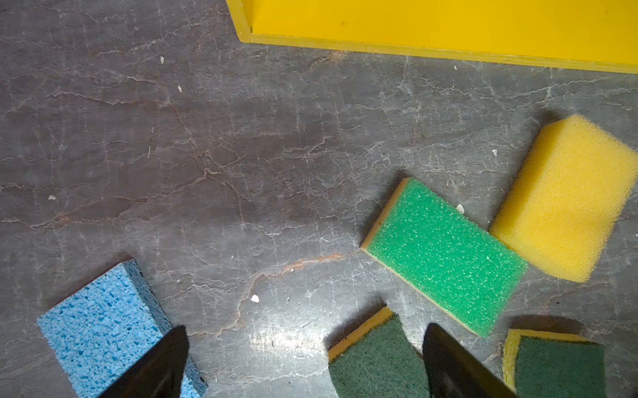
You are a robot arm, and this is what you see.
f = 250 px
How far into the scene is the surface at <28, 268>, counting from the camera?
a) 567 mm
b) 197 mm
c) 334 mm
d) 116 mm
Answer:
b)
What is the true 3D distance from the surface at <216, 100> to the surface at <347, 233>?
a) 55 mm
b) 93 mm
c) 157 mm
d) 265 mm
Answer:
c)
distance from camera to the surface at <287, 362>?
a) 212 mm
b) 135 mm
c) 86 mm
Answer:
a)
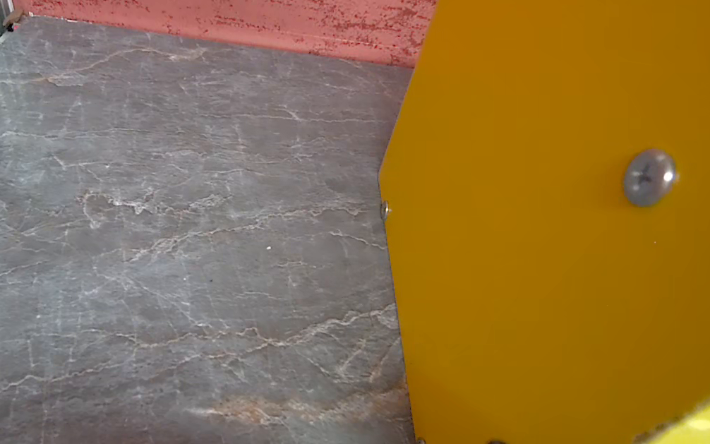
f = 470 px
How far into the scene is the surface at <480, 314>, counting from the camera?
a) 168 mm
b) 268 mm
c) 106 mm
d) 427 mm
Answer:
a)
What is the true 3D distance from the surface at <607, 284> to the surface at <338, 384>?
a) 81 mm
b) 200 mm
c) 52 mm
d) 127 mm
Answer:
d)
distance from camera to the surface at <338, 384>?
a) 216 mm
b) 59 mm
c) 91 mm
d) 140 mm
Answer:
a)
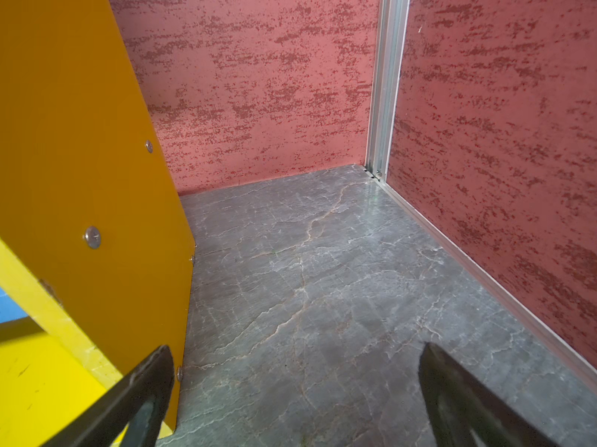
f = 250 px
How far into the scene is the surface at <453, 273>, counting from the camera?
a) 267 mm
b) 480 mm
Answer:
a)
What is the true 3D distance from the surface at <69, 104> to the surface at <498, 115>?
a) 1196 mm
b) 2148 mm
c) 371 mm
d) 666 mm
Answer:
c)
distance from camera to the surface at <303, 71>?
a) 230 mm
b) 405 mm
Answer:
b)
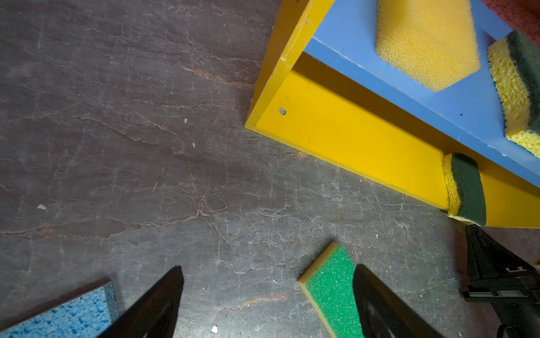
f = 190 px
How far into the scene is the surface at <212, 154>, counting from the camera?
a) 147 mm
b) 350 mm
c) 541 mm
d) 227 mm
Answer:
d)
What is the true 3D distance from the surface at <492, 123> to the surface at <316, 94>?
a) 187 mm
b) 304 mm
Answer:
a)
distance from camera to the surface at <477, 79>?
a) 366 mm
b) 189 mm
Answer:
b)
